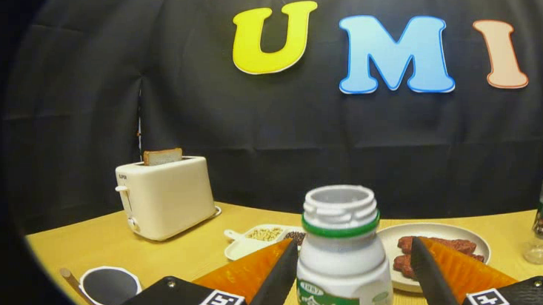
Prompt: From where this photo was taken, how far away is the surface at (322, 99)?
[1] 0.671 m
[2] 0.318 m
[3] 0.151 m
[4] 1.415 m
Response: 1

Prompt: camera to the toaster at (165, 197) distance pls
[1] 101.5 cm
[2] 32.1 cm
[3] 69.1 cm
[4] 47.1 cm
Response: 4

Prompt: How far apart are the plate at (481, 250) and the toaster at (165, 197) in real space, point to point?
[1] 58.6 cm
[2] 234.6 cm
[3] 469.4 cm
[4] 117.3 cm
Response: 1

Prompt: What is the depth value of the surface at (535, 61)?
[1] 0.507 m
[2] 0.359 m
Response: 2

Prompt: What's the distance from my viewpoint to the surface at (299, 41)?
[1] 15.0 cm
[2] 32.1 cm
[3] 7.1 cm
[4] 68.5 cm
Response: 4

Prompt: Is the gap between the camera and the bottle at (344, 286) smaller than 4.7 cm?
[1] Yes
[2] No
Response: 2

